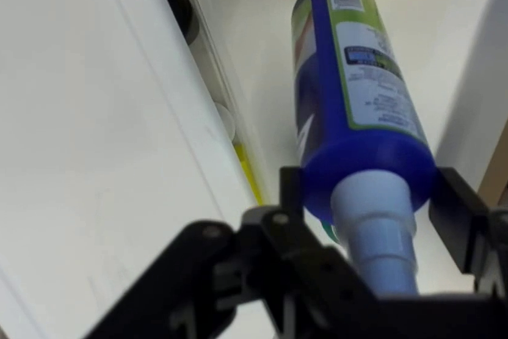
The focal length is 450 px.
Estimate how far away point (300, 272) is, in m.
0.09
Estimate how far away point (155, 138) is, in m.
0.29
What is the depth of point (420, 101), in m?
0.43
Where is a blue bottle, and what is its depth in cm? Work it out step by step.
Location: (366, 156)
Opposite edges: (297, 145), (422, 130)
Apparent span = √((422 − 297)² + (145 − 130)²) = 126 px
Real span ≈ 4.7 cm
Distance = focal length × real span ÷ apparent span = 450 × 4.7 ÷ 126 = 16.8 cm
